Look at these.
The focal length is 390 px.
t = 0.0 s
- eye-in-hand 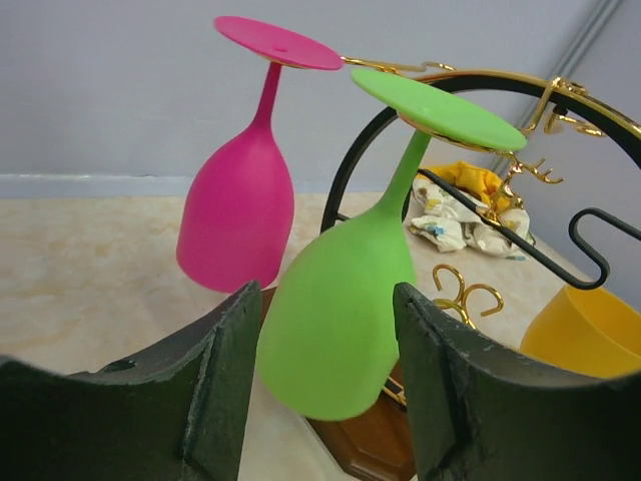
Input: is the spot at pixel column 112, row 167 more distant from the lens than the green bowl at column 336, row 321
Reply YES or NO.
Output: YES.
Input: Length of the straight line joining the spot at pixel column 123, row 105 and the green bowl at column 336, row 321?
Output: I'd say 384 millimeters.
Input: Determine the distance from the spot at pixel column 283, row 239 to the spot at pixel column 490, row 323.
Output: approx 367 millimeters
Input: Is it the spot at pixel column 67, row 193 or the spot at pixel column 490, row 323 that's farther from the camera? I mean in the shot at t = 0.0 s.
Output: The farther one is the spot at pixel column 490, row 323.
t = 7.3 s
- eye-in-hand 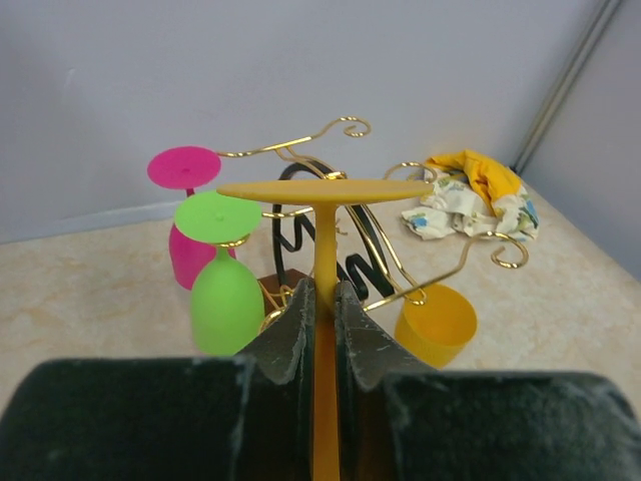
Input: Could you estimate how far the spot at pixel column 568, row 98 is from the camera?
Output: About 870 millimeters.
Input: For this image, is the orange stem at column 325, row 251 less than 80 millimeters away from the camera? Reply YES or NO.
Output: NO.
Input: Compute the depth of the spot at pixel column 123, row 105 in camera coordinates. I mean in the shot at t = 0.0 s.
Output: Approximately 433 millimeters.
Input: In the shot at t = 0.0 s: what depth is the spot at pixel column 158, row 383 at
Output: 61 millimeters.
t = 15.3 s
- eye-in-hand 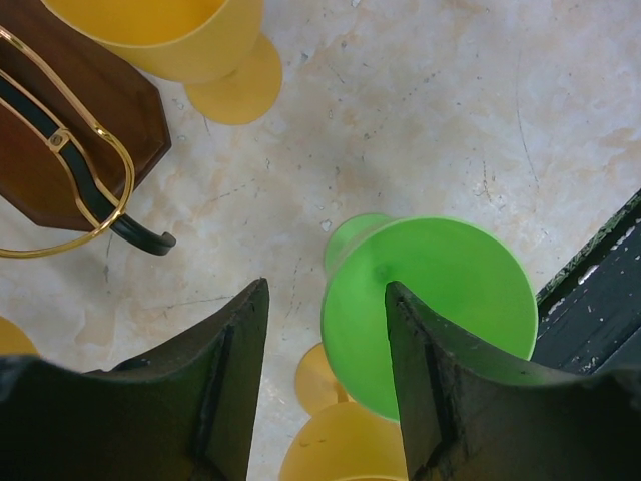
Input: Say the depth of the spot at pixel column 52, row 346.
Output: The spot at pixel column 52, row 346 sits about 314 millimeters away.
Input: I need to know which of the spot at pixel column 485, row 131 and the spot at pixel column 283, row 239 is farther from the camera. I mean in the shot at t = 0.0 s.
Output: That's the spot at pixel column 283, row 239.
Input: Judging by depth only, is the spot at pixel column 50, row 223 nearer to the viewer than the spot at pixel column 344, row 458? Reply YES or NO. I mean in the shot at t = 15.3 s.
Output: NO.
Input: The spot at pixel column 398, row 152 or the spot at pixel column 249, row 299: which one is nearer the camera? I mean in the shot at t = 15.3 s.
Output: The nearer one is the spot at pixel column 249, row 299.
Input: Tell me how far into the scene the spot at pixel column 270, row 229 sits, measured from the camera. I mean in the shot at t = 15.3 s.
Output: Roughly 308 millimeters from the viewpoint.
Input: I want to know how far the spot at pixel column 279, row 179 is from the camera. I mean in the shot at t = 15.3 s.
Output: 305 millimeters, roughly.
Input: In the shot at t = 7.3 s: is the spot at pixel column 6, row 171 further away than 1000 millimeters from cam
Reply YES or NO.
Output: NO.
